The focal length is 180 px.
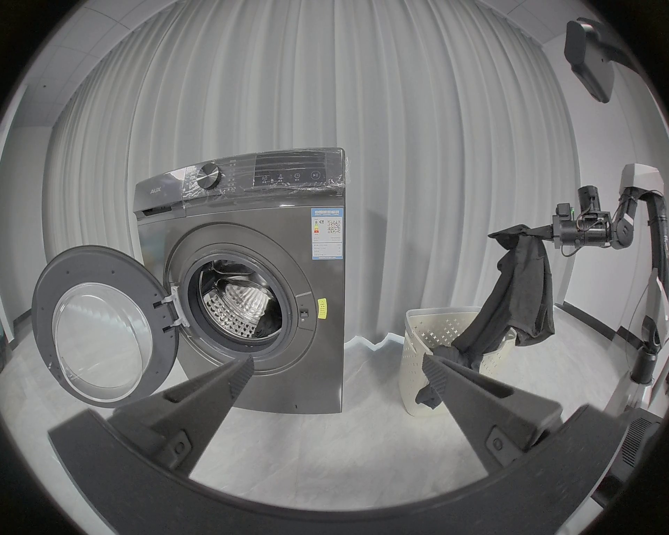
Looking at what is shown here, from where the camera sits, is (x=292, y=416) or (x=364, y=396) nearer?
(x=292, y=416)

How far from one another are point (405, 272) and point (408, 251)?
11.1cm

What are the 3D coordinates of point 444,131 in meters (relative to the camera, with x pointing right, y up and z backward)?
(0.527, 0.649, -0.651)

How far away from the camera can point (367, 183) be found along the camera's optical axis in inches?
31.19

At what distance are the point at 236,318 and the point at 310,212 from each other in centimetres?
53.8

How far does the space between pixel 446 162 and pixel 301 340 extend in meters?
0.97

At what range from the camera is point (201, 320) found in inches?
18.55

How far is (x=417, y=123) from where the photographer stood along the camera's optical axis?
0.67m

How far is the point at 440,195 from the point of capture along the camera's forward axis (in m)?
0.73

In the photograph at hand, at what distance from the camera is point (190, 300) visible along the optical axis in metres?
0.43

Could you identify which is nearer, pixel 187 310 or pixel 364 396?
pixel 187 310

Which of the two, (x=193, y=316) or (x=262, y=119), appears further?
(x=262, y=119)

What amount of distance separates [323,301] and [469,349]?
0.46 meters

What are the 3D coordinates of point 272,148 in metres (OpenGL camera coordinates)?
(-0.302, 0.576, -0.761)

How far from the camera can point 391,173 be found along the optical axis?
711 mm

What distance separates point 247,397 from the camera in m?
0.53

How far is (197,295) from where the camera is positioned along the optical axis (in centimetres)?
47.8
